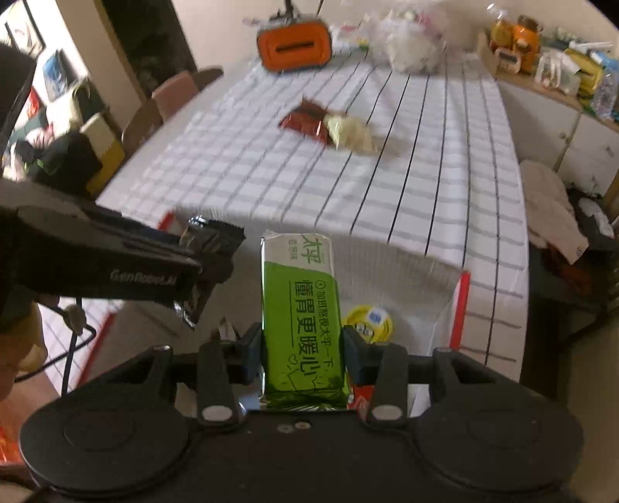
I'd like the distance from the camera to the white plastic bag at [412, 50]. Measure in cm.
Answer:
50.4 cm.
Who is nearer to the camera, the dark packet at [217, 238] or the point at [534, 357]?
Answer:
The dark packet at [217, 238].
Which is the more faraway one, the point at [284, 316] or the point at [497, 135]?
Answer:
The point at [497, 135].
